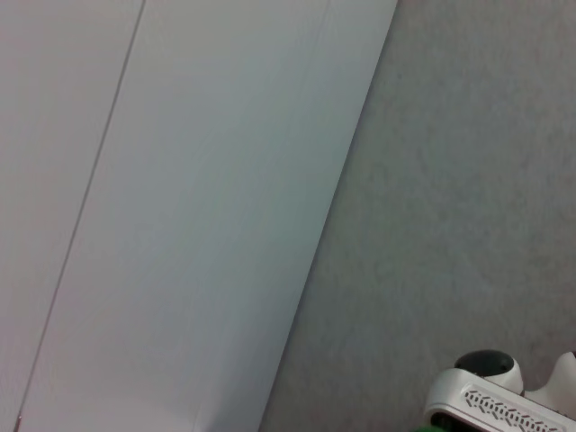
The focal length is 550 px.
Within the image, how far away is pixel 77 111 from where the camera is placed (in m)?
0.413

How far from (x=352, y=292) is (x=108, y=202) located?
2.494ft

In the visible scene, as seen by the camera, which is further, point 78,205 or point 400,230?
point 400,230

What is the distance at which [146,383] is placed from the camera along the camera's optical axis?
64.9cm

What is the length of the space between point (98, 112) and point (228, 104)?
0.681ft

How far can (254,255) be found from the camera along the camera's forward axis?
84.2cm

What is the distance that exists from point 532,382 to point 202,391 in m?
0.631

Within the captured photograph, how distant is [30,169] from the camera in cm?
39.0

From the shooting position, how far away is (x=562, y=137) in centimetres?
102.8

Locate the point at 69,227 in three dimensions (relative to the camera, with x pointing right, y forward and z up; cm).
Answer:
(-17.0, 44.3, -0.7)

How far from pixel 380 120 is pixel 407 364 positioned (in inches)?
19.77

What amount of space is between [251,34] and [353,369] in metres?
0.775

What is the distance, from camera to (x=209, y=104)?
579 mm

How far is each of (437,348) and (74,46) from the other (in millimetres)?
924

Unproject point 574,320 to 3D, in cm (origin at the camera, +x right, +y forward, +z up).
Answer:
(54.1, 102.4, -19.0)

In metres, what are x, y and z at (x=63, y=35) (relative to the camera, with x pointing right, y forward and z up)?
(-0.150, 0.380, 0.126)

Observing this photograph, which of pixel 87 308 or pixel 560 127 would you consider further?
pixel 560 127

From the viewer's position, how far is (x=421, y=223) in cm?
110.7

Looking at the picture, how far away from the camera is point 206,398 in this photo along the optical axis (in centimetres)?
84.8

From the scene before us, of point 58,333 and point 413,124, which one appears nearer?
point 58,333

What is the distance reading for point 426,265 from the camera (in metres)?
1.105
